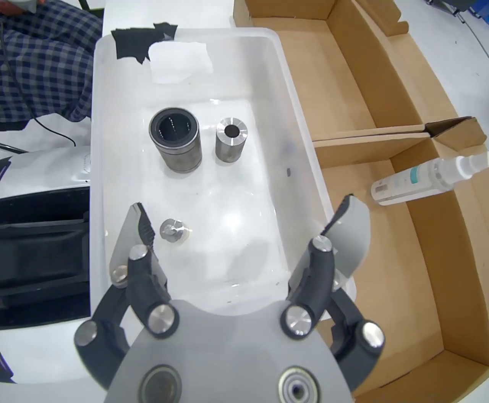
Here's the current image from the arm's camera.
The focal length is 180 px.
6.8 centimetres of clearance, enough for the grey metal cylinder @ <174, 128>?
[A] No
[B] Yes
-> B
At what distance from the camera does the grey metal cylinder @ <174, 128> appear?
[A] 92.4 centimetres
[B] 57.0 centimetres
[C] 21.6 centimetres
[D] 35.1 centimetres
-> C
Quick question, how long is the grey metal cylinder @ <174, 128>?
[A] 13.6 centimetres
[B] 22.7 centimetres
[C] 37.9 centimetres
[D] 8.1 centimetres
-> D
